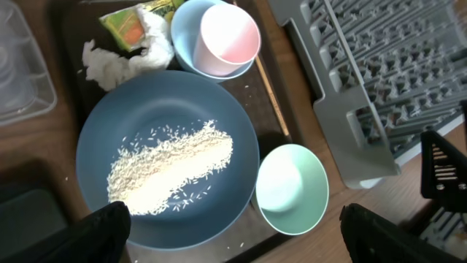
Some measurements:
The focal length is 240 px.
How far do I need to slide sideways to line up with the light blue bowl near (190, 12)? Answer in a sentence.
Compared with the fingertips, the light blue bowl near (190, 12) sits off to the side by 6.0cm to the left.
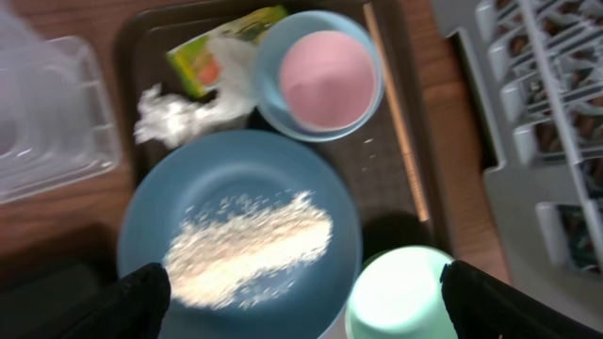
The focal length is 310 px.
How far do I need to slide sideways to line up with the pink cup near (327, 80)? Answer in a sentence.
Compared with the fingertips, the pink cup near (327, 80) sits off to the side by 1.9cm to the right.
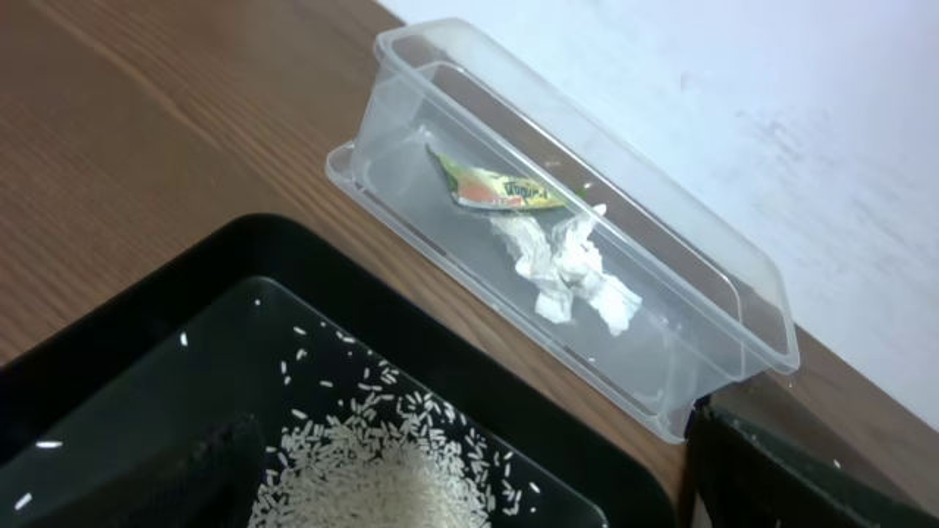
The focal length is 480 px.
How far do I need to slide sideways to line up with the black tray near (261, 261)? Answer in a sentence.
Compared with the fingertips, the black tray near (261, 261) sits off to the side by 11.3cm to the left.
